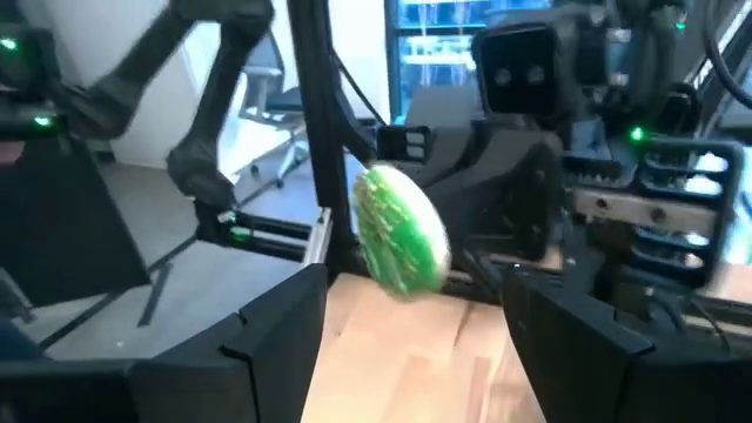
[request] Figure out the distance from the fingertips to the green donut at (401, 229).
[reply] 1.8 centimetres
